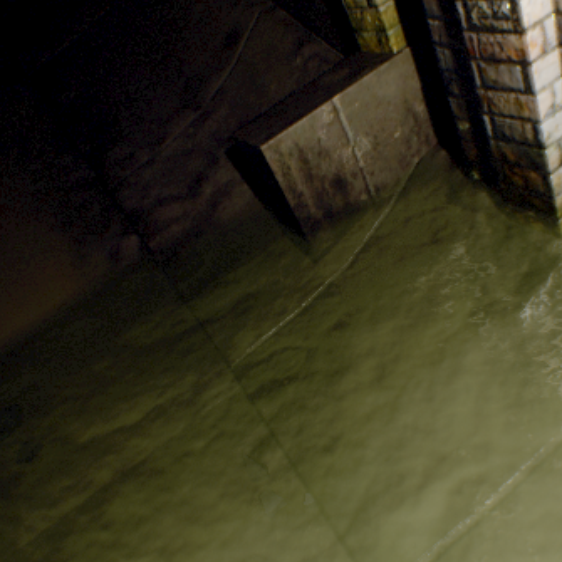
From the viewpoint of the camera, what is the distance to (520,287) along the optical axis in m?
1.76

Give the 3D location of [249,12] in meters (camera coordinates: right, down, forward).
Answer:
(-0.18, -1.52, 3.19)

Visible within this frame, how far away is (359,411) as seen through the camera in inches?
73.3

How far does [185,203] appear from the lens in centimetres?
296

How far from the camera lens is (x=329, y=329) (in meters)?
2.26

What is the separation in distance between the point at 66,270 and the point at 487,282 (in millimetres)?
2274

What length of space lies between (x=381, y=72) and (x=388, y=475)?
151 centimetres

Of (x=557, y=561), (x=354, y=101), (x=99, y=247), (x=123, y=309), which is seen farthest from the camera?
(x=99, y=247)

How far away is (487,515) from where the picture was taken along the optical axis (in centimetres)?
139

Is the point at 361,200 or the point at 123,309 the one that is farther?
the point at 123,309

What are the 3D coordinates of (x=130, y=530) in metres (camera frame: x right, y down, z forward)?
(-0.61, 1.01, 2.10)

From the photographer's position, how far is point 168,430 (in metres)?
2.45

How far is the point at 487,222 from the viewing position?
198 cm

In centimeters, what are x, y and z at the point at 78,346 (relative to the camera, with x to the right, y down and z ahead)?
(-105, 35, 279)

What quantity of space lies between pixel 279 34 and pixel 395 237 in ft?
4.69

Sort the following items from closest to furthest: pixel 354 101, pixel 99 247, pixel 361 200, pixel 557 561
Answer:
pixel 557 561 → pixel 354 101 → pixel 361 200 → pixel 99 247

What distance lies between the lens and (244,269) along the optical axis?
2654 millimetres

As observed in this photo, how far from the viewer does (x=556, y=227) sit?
1.70 metres

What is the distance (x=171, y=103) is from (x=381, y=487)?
261 centimetres

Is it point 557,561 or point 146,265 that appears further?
point 146,265

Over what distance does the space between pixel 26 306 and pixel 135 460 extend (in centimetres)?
117

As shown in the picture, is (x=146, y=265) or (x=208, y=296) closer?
(x=208, y=296)

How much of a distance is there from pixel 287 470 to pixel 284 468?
0.02 m
